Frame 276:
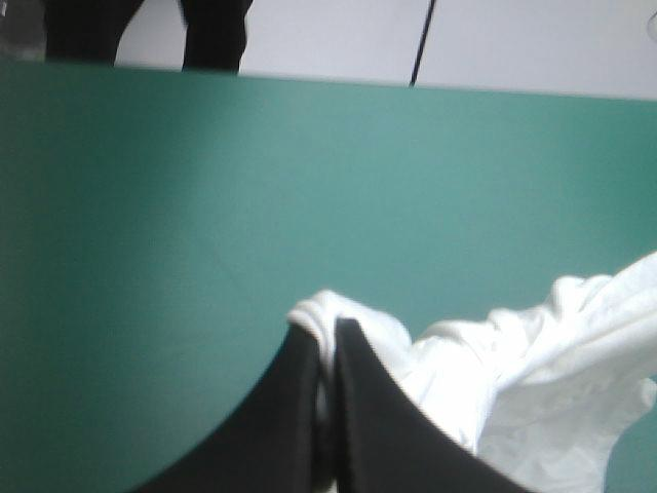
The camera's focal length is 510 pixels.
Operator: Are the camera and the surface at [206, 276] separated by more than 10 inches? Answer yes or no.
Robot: yes
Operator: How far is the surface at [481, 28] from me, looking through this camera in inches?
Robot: 75.7
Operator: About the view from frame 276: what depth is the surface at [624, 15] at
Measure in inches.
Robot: 88.8
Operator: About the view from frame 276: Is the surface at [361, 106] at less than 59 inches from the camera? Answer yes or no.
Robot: yes
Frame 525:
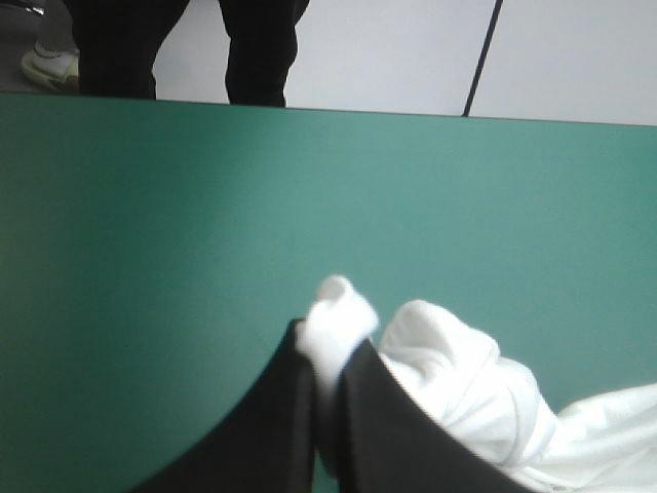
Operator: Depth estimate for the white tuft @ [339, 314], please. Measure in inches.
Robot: 4.5
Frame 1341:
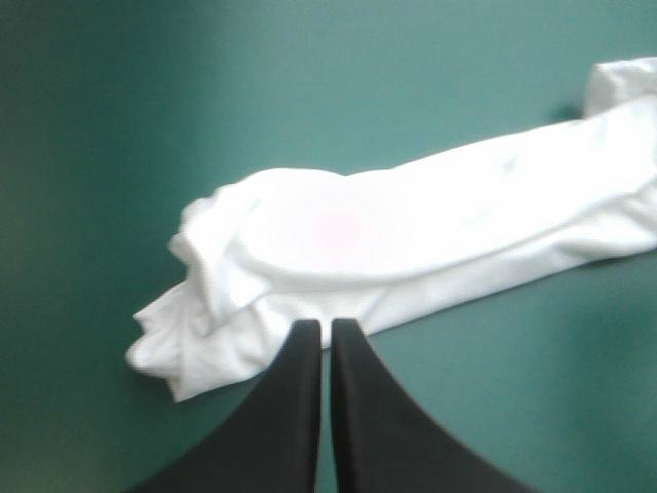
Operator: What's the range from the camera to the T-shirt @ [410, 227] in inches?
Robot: 14.3
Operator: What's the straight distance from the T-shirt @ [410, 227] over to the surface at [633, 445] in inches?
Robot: 8.0
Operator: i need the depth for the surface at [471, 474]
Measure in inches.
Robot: 2.4
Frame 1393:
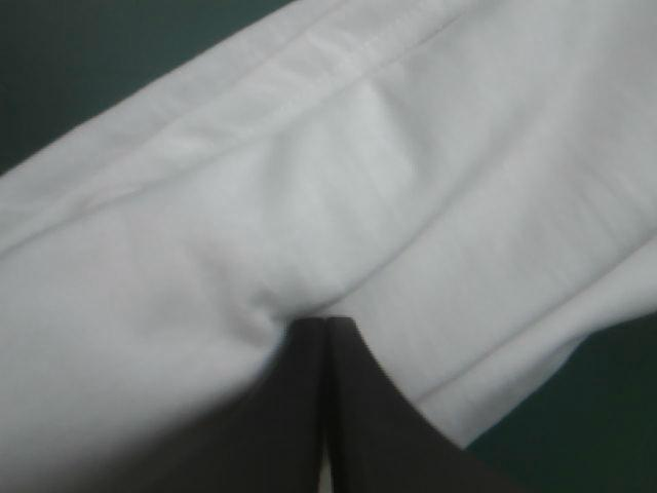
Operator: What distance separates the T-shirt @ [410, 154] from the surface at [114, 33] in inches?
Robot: 2.8
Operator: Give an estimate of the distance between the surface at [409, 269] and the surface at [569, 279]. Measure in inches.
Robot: 1.8
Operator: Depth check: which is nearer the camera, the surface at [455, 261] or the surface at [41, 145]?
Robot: surface at [41, 145]
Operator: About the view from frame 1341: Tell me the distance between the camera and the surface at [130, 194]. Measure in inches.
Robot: 14.7
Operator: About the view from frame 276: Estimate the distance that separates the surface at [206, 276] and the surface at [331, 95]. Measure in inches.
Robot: 11.8
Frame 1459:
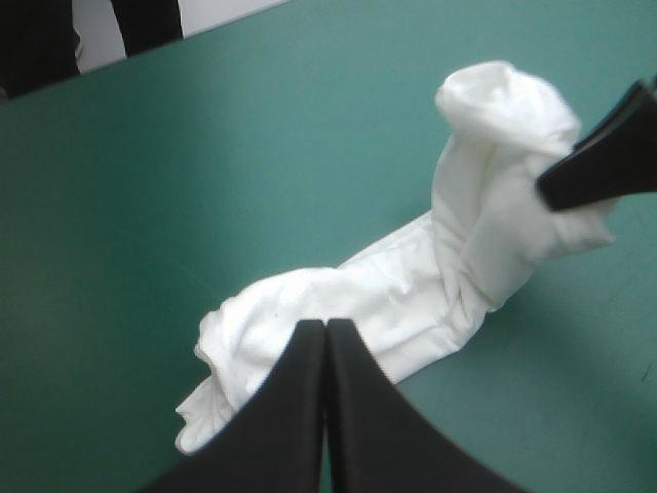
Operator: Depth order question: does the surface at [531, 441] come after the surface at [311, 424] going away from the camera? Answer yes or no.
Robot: yes
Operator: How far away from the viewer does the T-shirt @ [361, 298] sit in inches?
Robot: 16.9
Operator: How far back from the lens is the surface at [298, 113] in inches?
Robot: 21.3
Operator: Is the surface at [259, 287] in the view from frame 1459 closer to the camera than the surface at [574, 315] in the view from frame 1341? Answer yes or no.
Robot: no
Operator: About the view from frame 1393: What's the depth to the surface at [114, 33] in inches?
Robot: 4.4
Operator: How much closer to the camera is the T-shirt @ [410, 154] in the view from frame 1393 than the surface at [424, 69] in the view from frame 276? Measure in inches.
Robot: 63.6
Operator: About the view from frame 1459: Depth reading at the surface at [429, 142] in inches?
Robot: 20.5
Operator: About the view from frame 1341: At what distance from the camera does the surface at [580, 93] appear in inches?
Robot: 17.0
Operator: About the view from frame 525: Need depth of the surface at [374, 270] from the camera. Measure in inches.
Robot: 17.4
